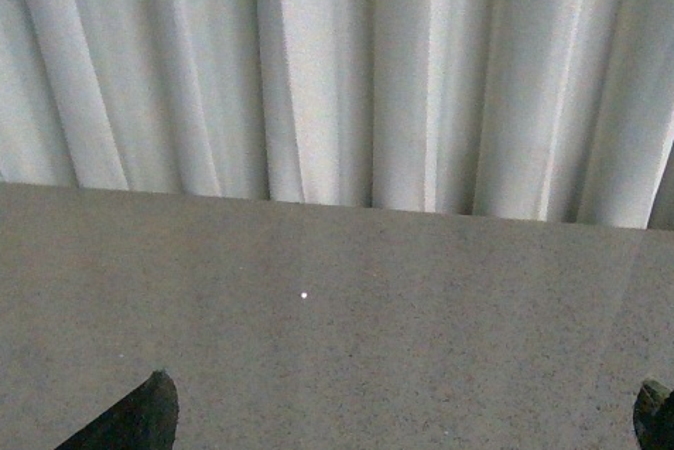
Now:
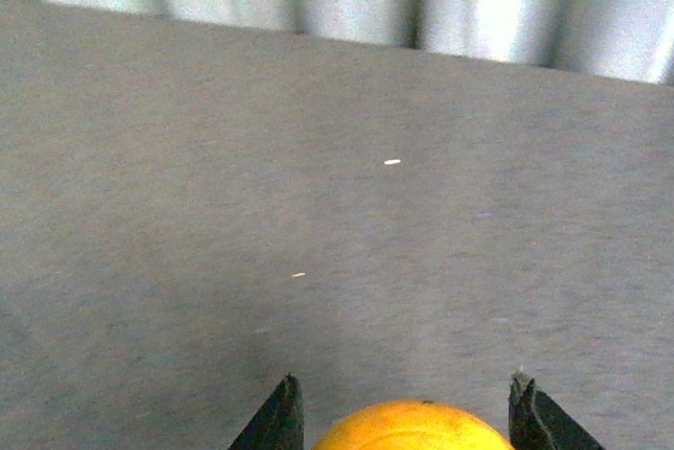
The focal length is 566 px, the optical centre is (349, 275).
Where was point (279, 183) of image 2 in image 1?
[157, 287]
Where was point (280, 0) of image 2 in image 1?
[165, 172]
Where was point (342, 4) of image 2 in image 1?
[210, 173]
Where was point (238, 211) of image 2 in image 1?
[125, 306]
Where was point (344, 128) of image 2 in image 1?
[209, 252]
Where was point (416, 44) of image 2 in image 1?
[267, 198]
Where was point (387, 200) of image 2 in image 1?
[236, 293]
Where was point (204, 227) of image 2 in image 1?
[98, 317]
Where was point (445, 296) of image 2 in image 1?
[272, 345]
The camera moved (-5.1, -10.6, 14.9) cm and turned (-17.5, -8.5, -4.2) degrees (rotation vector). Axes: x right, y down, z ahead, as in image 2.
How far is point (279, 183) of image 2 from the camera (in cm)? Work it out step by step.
Same point in image 1: (157, 287)
Lens distortion: small
With the camera's turn undone = (157, 287) rotated by (17.5, 8.5, 4.2) degrees = (247, 101)
Parallax in y = 101 - 183 = -82 px
Pixels from centre = 101 - 275 = -174 px
Depth = (focal length · move down - pixels from centre · move ahead) / parallax = (566 · (-10.6) - (-174) · 14.9) / (-82) = (-5999.6 - (-2592.6)) / (-82) = -3407 / (-82) = 41.5 cm
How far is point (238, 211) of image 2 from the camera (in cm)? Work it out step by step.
Same point in image 1: (125, 306)
Lens distortion: small
With the camera's turn undone = (125, 306) rotated by (17.5, 8.5, 4.2) degrees = (217, 119)
Parallax in y = 119 - 211 = -92 px
Pixels from centre = 119 - 275 = -156 px
Depth = (focal length · move down - pixels from centre · move ahead) / parallax = (566 · (-10.6) - (-156) · 14.9) / (-92) = (-5999.6 - (-2324.4)) / (-92) = -3675.2 / (-92) = 39.9 cm
